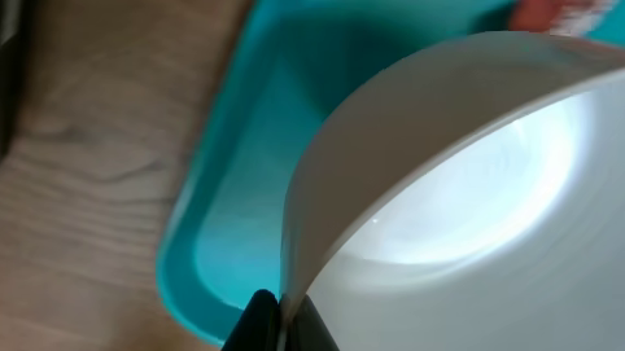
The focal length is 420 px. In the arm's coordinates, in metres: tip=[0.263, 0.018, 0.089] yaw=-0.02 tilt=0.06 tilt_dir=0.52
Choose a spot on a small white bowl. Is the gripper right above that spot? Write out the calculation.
Small white bowl: pixel (488, 213)
Where the gripper would land: (268, 148)
Gap right in the picture ≈ 0.073 m
Gap up in the picture ≈ -0.004 m
Picture right, in the arm's axes = (cos(yaw), sin(yaw)) = (cos(-0.02), sin(-0.02)) = (1.000, -0.020)
Picture up, in the arm's axes = (-sin(yaw), cos(yaw)) = (0.020, 1.000)
Move = gap right × picture right + gap up × picture up = 0.073 × (1.000, -0.020) + (-0.004) × (0.020, 1.000) = (0.073, -0.005) m
Target = tip + move = (0.263, 0.018) + (0.073, -0.005) = (0.336, 0.013) m
Distance to move = √(0.073² + (-0.005)²) = 0.073 m
Lined up (within 0.02 m)? 0.073 ≥ 0.02, so no
